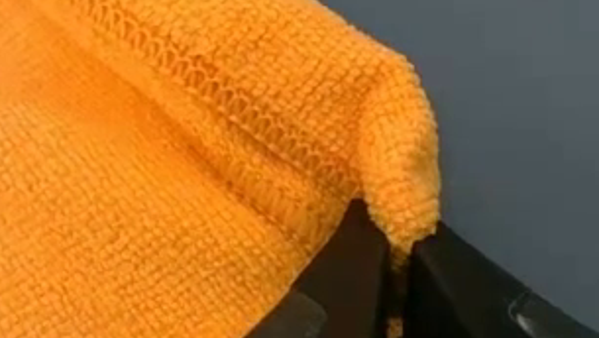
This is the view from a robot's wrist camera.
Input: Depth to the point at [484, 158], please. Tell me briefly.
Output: Estimated at 4.2 in.
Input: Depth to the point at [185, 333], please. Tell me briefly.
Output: Estimated at 4.4 in.
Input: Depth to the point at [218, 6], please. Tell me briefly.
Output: Estimated at 4.4 in.
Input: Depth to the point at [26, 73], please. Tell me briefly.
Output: Estimated at 5.0 in.
